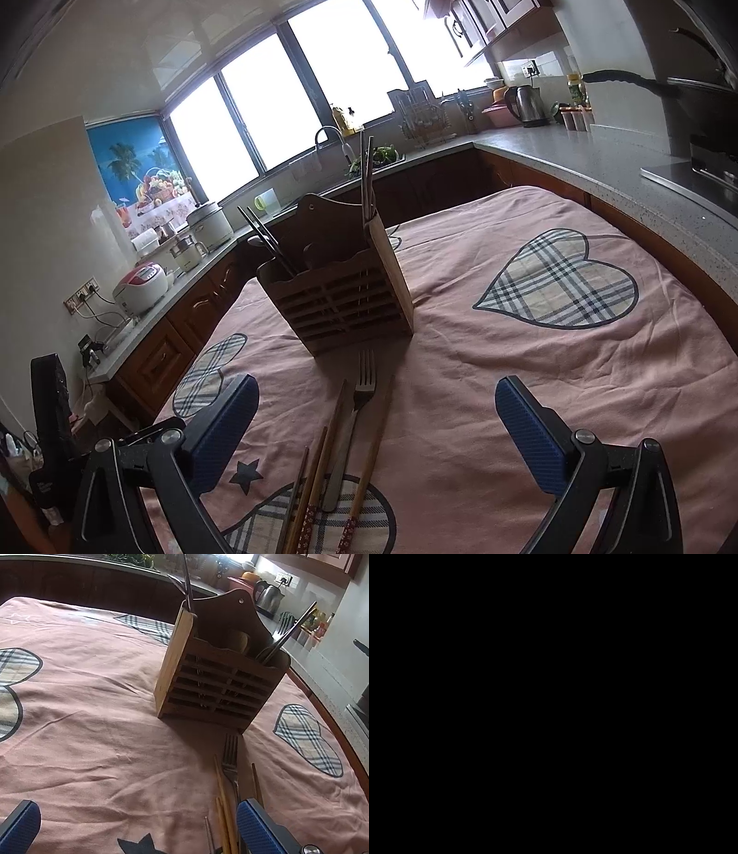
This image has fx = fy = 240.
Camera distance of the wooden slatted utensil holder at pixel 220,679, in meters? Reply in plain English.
I'd say 0.292 metres.

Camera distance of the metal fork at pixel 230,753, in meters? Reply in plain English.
I'd say 0.310 metres.

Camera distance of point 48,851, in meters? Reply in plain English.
I'd say 0.130 metres.

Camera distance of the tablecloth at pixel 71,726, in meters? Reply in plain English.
I'd say 0.233 metres.

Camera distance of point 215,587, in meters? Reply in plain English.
I'd say 1.655 metres.

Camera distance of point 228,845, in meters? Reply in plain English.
I'd say 0.201 metres.

